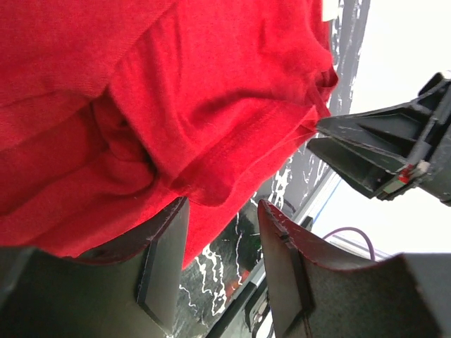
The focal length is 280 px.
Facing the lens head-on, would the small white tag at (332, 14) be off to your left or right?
left
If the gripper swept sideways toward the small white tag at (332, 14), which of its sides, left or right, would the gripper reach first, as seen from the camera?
left
